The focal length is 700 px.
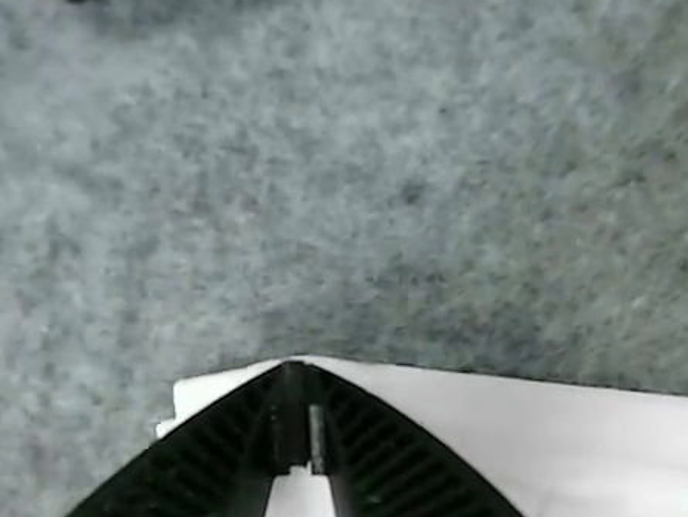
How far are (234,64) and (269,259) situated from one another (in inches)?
1.22

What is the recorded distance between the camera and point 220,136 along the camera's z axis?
0.361 ft

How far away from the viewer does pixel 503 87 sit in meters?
0.110

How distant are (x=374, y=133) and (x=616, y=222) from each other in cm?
4.2

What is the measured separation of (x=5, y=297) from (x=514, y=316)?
0.085 meters

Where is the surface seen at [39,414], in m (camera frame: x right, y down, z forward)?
(-0.053, 0.027, 0.121)

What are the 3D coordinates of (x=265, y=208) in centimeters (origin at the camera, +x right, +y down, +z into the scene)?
(-1.3, -0.8, 11.3)

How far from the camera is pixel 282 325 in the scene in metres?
0.118

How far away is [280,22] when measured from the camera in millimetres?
106

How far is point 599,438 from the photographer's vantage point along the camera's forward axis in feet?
0.408

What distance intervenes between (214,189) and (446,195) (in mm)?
37

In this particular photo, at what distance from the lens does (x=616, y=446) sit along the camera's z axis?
4.91 inches

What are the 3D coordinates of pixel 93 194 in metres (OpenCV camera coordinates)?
(-0.040, -0.010, 0.111)

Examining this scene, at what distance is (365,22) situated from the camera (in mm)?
107

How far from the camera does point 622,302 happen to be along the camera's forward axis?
0.120m

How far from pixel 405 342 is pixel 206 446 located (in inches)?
1.50

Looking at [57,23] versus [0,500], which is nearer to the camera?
[57,23]

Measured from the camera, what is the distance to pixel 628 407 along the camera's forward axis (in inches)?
4.86

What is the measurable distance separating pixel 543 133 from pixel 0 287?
91mm
